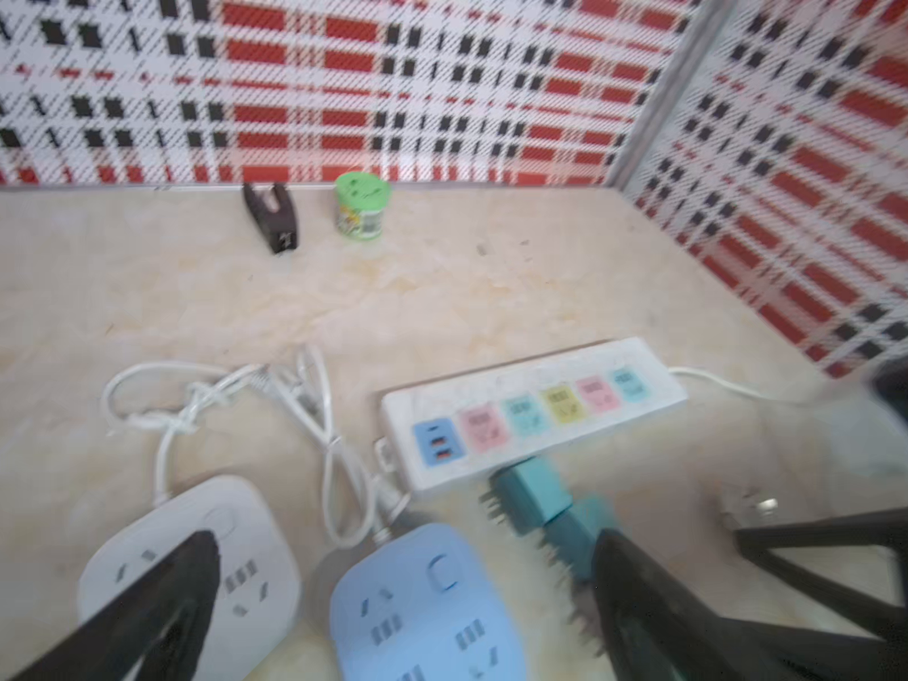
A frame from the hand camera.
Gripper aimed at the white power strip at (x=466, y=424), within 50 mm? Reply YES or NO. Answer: NO.
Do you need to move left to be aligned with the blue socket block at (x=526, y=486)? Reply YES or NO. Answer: NO.
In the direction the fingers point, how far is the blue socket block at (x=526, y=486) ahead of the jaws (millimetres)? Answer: 148 mm.
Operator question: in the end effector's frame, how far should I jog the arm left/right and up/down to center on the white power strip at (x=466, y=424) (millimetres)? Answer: Right: 53 mm; down: 110 mm.
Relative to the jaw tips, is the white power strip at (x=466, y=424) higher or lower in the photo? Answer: Higher.
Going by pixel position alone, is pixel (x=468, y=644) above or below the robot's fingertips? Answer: Below.
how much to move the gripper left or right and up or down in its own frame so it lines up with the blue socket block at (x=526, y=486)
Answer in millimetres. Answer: Right: 94 mm; down: 136 mm.
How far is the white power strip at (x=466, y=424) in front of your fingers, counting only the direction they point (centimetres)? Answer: 18 cm.
